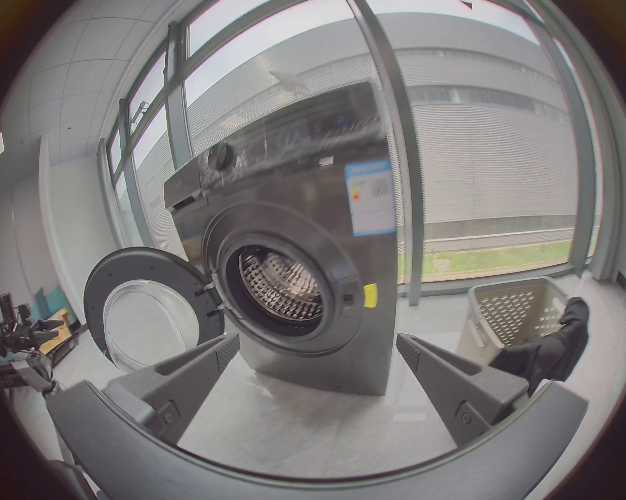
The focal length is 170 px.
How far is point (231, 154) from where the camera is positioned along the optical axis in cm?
27.6

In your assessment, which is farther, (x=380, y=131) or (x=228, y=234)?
(x=228, y=234)

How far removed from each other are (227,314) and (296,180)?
1.545ft

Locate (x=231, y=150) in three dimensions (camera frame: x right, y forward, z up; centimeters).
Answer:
(-15.4, 27.4, 18.9)

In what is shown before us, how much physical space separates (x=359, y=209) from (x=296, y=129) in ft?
0.522

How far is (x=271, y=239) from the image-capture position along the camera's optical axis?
33.0 cm

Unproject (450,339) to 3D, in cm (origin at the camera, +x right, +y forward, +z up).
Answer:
(61.7, 57.8, -40.3)

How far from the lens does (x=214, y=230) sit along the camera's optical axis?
37.1 centimetres

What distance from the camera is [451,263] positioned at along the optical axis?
0.826m

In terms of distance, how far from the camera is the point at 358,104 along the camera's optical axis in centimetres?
18.8

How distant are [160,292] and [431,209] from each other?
1.150 m

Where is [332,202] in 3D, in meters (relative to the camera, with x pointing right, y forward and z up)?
(0.030, 0.261, 0.075)

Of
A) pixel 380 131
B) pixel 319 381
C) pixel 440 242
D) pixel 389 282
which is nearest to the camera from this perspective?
pixel 380 131

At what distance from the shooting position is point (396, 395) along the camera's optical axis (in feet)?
1.458

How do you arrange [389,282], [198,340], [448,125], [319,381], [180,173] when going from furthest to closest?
[448,125]
[319,381]
[198,340]
[180,173]
[389,282]

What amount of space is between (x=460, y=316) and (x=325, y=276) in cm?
85.3

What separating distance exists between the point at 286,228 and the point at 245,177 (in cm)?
12.3

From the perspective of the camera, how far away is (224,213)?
0.339 metres

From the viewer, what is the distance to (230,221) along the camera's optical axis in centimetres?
34.3

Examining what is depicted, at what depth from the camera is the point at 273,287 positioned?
0.560m

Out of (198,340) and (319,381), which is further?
(319,381)

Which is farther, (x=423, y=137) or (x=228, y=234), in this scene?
(x=423, y=137)

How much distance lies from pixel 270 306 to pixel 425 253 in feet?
2.841
